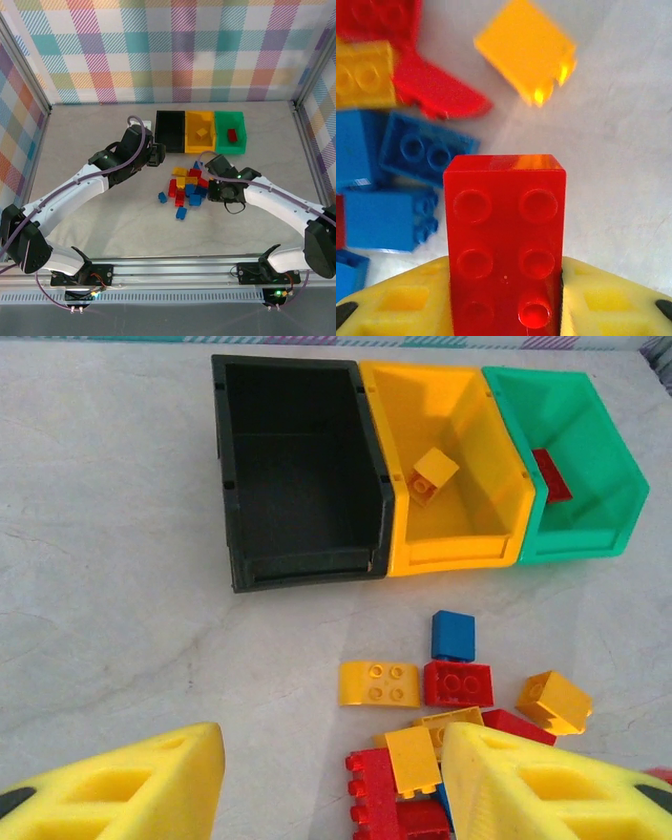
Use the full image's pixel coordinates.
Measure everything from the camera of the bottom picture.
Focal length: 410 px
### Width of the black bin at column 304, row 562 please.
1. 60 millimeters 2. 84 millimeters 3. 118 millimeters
3

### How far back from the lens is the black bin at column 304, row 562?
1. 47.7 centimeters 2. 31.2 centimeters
2

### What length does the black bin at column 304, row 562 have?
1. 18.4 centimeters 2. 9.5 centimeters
1

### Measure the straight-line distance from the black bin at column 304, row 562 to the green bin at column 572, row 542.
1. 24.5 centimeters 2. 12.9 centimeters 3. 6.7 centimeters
1

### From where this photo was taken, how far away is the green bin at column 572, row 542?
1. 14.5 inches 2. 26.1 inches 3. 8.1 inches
1

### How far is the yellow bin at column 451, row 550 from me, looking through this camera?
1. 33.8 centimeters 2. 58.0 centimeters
1

